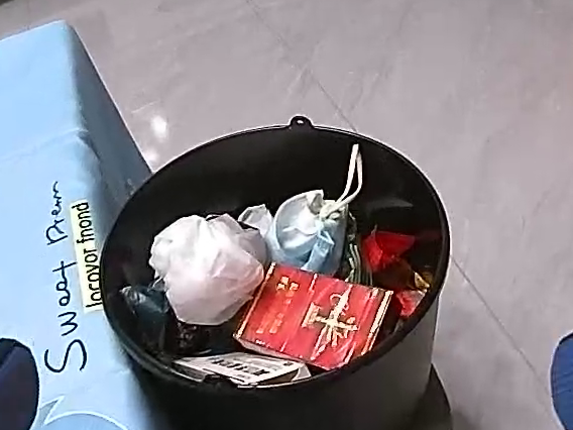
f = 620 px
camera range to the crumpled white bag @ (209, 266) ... 36.0 cm
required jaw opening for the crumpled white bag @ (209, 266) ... 6.8 cm
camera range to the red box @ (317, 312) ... 36.7 cm
